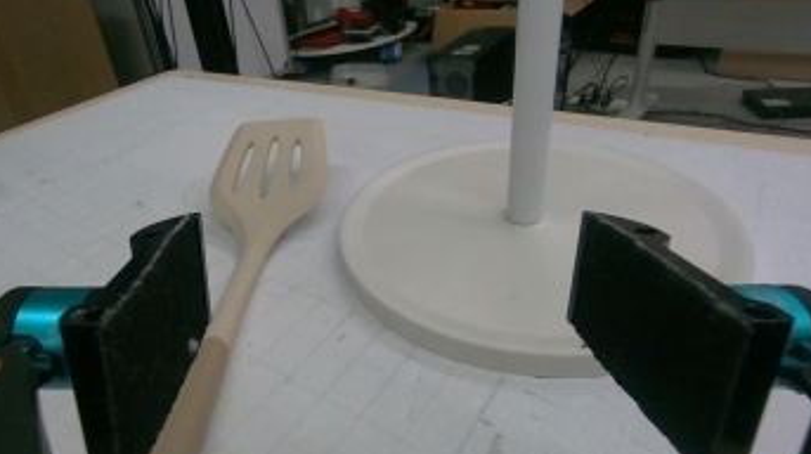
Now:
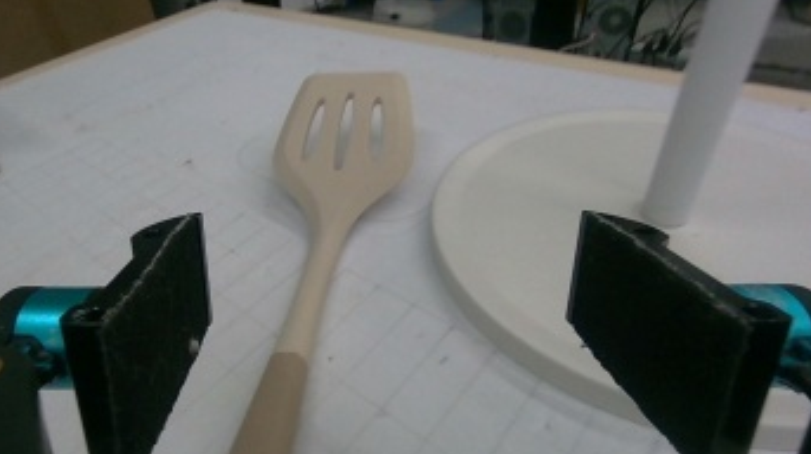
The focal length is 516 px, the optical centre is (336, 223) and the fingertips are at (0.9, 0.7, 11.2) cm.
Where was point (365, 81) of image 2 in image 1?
[287, 126]
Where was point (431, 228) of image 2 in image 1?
[339, 240]
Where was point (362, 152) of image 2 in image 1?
[284, 183]
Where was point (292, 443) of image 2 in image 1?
[211, 405]
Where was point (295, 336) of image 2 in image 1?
[221, 329]
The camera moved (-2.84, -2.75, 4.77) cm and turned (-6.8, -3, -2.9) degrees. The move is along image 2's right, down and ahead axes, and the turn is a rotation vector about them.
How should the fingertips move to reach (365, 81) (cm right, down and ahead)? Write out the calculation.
Match in image 1: (287, 126)
Lens distortion: small
Without the rotation = (287, 126) rotated by (6.8, 3, 2.9) degrees = (320, 60)
Disparity in x = 320 - 365 = -45 px
Pixels from centre = 320 - 336 = -16 px
Depth = (focal length * move right - pixels from centre * move ahead) / disparity = (516 * (-2.84) - (-16) * 4.77) / (-45) = (-1465.44 - (-76.32)) / (-45) = -1389.12 / (-45) = 30.9 cm
Right of the camera = (x - centre x) * depth / focal length = (365 - 336) * 30.9 / 516 = 1.7 cm
Down from the camera = (y - centre y) * depth / focal length = (81 - 223) * 30.9 / 516 = -8.5 cm
Offset = (right, down, depth) - fingertips = (1.7, -8.5, 30.9) - (0.9, 0.7, 11.2) = (0.8, -9.2, 19.7) cm
If I closed now, would that point be between the fingertips? no
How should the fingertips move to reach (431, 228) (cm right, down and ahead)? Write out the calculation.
Match in image 1: (339, 240)
Lens distortion: small
Without the rotation = (339, 240) rotated by (6.8, 3, 2.9) degrees = (367, 179)
Disparity in x = 367 - 431 = -64 px
Pixels from centre = 367 - 336 = 31 px
Depth = (focal length * move right - pixels from centre * move ahead) / disparity = (516 * (-2.84) - 31 * 4.77) / (-64) = (-1465.44 - 147.87) / (-64) = -1613.31 / (-64) = 25.2 cm
Right of the camera = (x - centre x) * depth / focal length = (431 - 336) * 25.2 / 516 = 4.6 cm
Down from the camera = (y - centre y) * depth / focal length = (228 - 223) * 25.2 / 516 = 0.2 cm
Offset = (right, down, depth) - fingertips = (4.6, 0.2, 25.2) - (0.9, 0.7, 11.2) = (3.7, -0.5, 14.0) cm
If I closed now, would that point be between the fingertips? no
